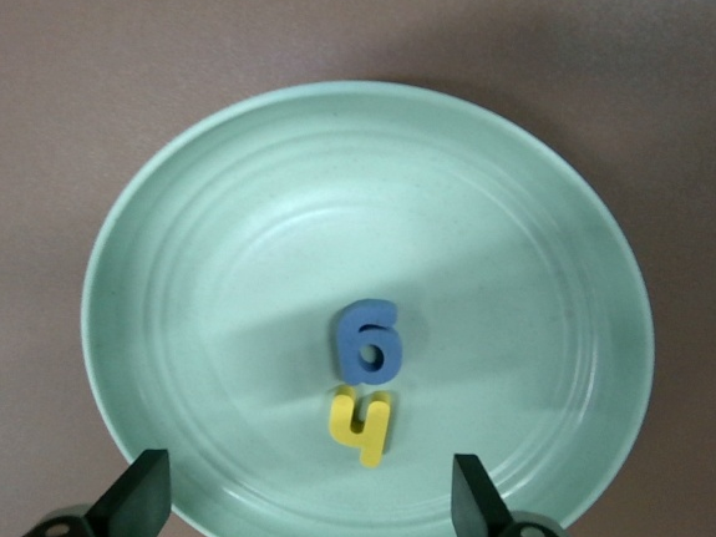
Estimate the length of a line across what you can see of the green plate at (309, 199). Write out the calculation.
Real span ~ 19.4 cm
Edges: (115, 439), (614, 222)
Span in pixels = sqrt((614 - 115)**2 + (439 - 222)**2) = 544 px
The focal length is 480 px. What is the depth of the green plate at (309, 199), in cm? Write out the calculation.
Distance = focal length * real span / span in pixels = 480 * 19.4 / 544 = 17.1 cm
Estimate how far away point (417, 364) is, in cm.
19.0
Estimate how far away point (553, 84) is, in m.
0.15
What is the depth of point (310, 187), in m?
0.17
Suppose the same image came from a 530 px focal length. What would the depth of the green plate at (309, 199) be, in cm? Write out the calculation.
Distance = focal length * real span / span in pixels = 530 * 19.4 / 544 = 18.9 cm
